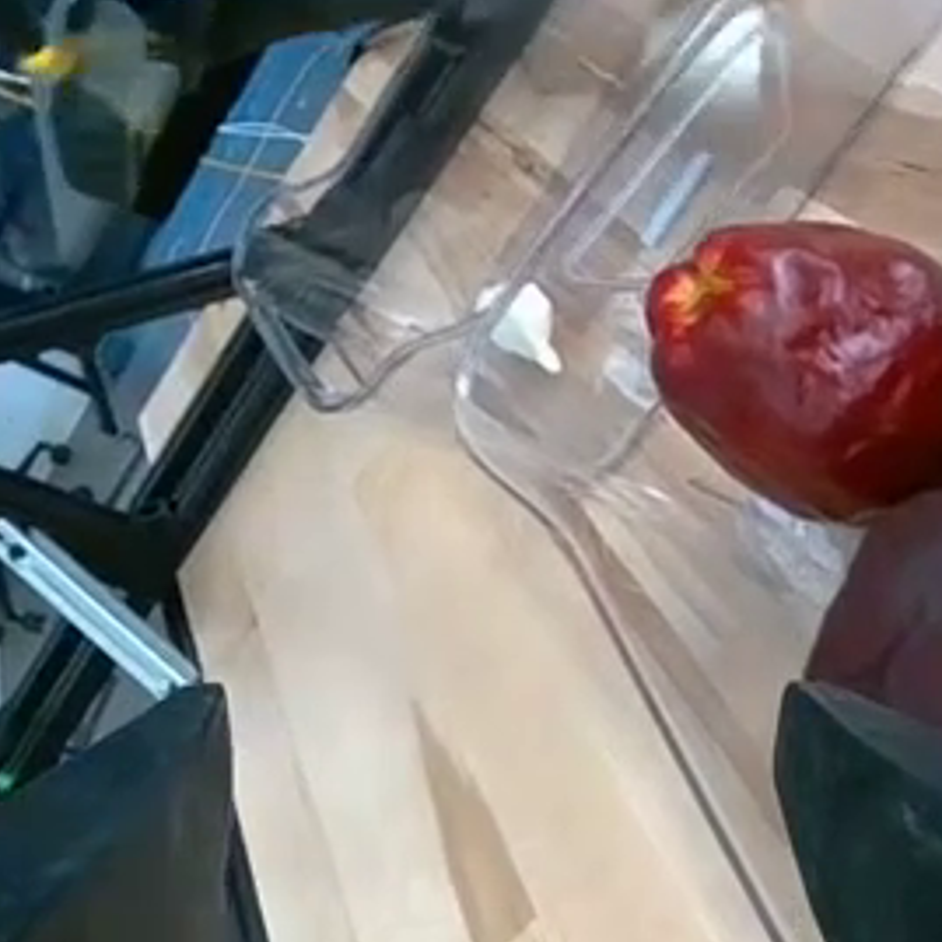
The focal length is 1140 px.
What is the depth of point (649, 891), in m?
0.335
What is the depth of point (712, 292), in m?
0.274
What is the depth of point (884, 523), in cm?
24.3
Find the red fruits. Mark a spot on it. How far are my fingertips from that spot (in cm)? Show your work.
Where the fingertips would meet: pixel (531, 730), depth ≈ 10.9 cm
Red fruits: pixel (817, 362), depth ≈ 26.0 cm
Forward = object depth - fingertip depth = 26.0 - 10.9 = 15.1 cm
Right of the fingertips ≈ 8.0 cm
Down from the fingertips ≈ -5.9 cm
Straight-line distance = √(forward² + right² + down²) = √(15.1² + 8.0² + (-5.9)²) = 18.1 cm
